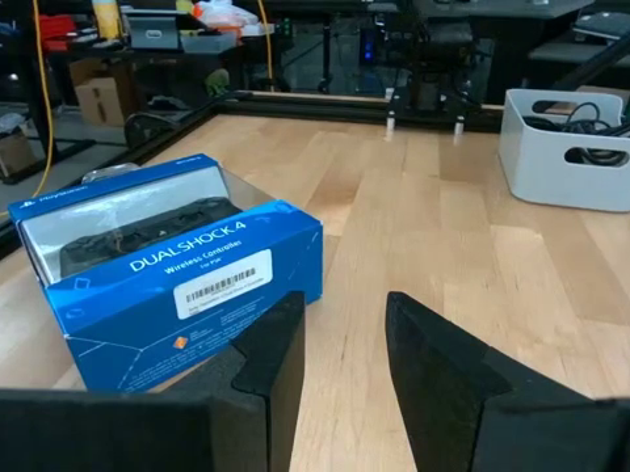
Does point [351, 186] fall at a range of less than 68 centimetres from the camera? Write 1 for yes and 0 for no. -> 1
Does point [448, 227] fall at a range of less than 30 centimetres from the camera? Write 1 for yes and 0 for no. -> 0
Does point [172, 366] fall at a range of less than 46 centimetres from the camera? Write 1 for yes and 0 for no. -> 1
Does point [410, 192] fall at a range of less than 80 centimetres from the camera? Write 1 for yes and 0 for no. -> 1
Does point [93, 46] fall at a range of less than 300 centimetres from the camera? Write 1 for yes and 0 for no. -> 1
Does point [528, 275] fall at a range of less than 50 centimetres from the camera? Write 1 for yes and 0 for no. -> 1
